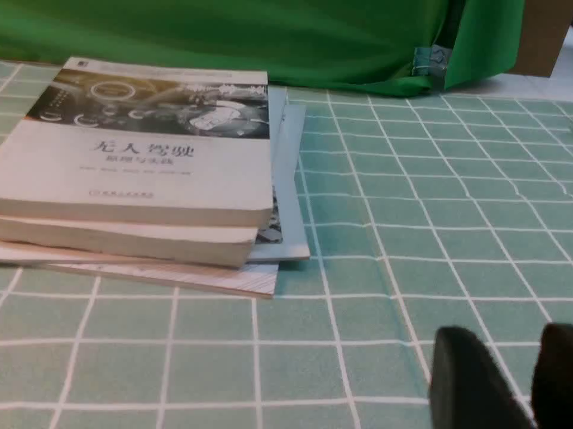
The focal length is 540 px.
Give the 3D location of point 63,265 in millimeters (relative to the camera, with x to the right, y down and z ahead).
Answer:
(-136, 31, 339)

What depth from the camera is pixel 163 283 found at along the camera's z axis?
0.335 meters

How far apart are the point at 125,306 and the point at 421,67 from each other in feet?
1.449

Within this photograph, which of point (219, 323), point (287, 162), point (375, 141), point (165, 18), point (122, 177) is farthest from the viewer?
point (165, 18)

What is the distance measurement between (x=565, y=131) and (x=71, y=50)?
53.3 centimetres

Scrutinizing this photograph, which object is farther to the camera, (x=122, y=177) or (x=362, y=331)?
(x=122, y=177)

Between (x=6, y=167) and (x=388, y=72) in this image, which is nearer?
(x=6, y=167)

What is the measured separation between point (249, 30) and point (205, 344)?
1.320 ft

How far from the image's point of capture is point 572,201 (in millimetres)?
452

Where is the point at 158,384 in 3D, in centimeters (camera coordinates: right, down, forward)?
(-6.4, 8.6, 27.5)

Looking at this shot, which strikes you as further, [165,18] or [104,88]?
[165,18]

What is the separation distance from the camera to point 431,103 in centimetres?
60.1

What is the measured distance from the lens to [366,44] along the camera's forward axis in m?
0.602

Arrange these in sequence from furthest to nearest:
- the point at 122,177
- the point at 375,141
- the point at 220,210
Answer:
the point at 375,141 → the point at 122,177 → the point at 220,210

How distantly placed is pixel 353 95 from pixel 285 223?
0.273 meters

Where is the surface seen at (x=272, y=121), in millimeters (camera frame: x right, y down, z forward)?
(-13, -84, 490)

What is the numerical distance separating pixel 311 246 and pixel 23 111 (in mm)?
306

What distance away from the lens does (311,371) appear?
28.7 cm

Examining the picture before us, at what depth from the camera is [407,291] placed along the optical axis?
345 millimetres

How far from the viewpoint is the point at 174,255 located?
0.341 m

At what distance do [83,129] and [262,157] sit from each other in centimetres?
13.5

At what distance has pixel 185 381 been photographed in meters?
0.278

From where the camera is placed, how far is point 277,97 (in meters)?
0.557
